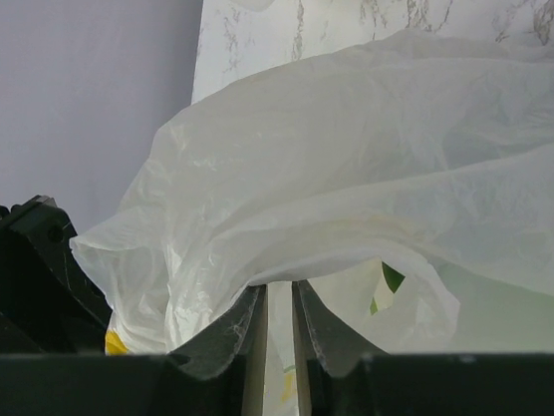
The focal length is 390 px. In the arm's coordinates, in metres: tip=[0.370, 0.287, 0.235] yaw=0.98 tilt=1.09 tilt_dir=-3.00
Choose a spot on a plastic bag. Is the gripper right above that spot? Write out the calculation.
Plastic bag: at (278, 149)
Spot straight below the gripper: (514, 232)
Error right in the picture ≈ -0.039 m
Error up in the picture ≈ 0.055 m
Picture right, in the arm's axes = (cos(yaw), sin(yaw)) = (cos(0.98), sin(0.98)) = (0.557, 0.830)
Picture up, in the arm's axes = (-sin(yaw), cos(yaw)) = (-0.830, 0.557)
Move = error right × picture right + error up × picture up = -0.039 × (0.557, 0.830) + 0.055 × (-0.830, 0.557) = (-0.067, -0.002) m
Target = tip + move = (0.370, 0.287) + (-0.067, -0.002) = (0.303, 0.285) m
Length of the move = √((-0.067)² + (-0.002)²) = 0.067 m
Lined up (within 0.02 m)? 0.067 ≥ 0.02, so no
